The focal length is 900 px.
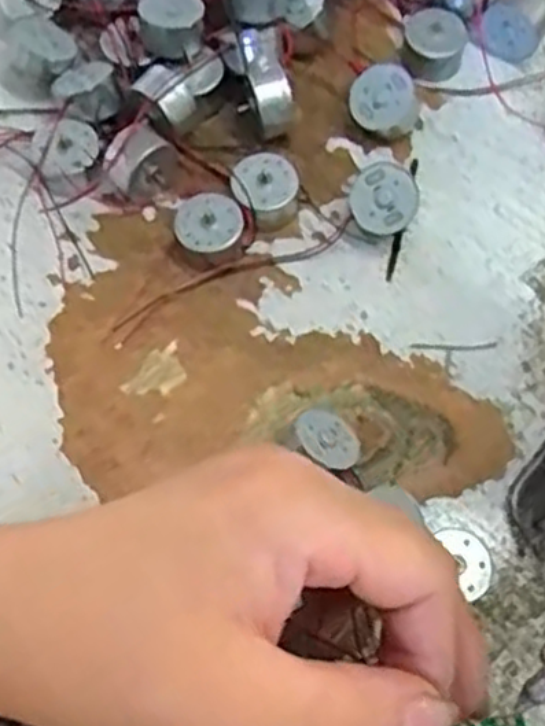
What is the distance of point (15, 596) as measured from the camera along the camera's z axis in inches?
7.32

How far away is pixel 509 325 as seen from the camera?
0.315 meters

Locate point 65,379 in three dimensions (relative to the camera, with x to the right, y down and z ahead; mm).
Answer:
(-69, 6, 306)

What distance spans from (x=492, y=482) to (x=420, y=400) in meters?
0.037

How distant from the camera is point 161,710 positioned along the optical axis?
0.176m

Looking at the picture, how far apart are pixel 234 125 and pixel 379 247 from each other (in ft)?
0.243

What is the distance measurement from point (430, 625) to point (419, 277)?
6.08 inches

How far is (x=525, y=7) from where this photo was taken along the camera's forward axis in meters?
0.355

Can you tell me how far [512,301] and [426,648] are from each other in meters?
0.155

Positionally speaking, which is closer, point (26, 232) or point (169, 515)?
point (169, 515)

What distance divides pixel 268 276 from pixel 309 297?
1.6cm

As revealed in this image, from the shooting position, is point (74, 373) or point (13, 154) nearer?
point (74, 373)

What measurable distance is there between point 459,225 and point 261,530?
184mm

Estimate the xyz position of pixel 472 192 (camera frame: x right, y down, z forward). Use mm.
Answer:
(74, -62, 339)

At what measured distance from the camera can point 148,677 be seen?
176 millimetres

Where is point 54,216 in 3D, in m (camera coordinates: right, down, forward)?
(-0.076, -0.050, 0.328)

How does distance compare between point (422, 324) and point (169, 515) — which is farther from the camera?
point (422, 324)

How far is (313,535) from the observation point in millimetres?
185

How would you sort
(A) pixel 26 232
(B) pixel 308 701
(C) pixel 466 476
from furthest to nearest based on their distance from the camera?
(A) pixel 26 232
(C) pixel 466 476
(B) pixel 308 701

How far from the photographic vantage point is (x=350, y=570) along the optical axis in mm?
191

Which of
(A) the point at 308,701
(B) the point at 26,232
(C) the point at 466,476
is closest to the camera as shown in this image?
(A) the point at 308,701

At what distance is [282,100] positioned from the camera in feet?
1.083

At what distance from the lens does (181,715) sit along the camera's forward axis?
17.7cm
